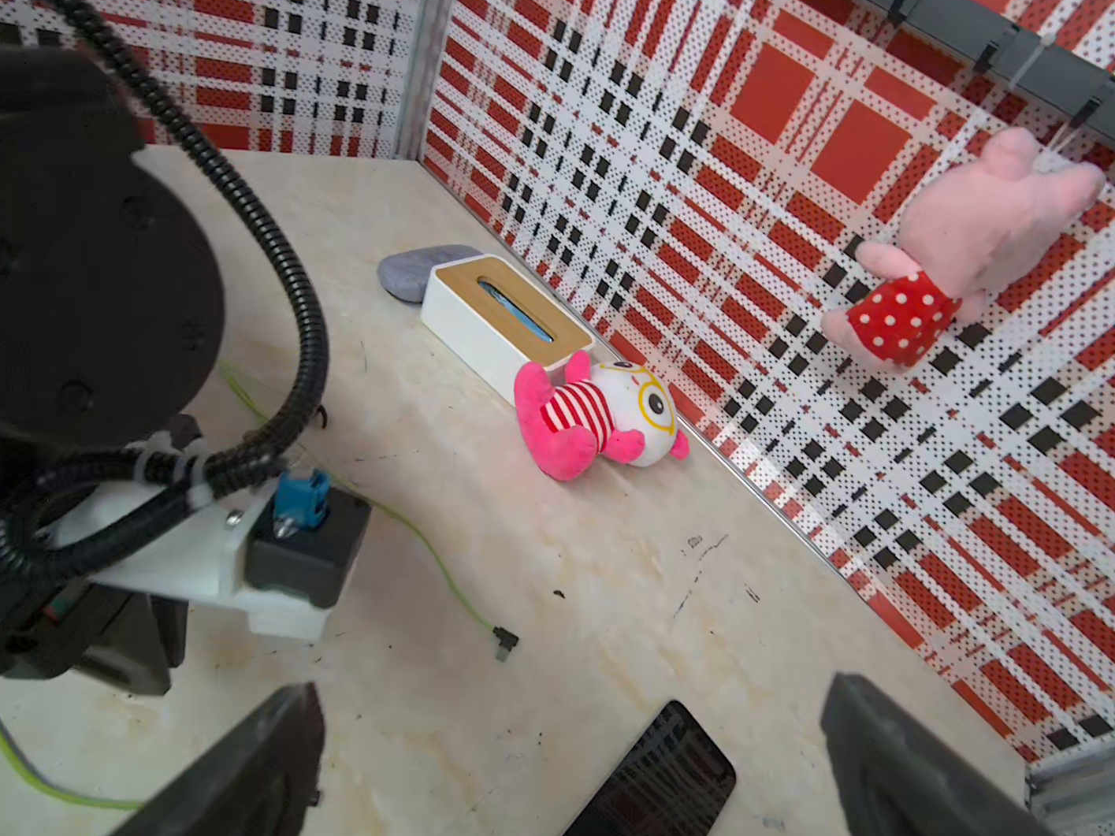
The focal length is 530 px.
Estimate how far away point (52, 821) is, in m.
0.252
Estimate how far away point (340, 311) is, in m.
0.578
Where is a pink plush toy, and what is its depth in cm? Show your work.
Pixel: (988, 217)
Opposite edges: (913, 198), (997, 291)
Apparent span = sqrt((997 - 913)^2 + (291 - 198)^2) = 125 px
Real span: about 10.2 cm
Depth = focal length * real span / apparent span = 530 * 10.2 / 125 = 43.2 cm
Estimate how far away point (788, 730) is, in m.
0.459
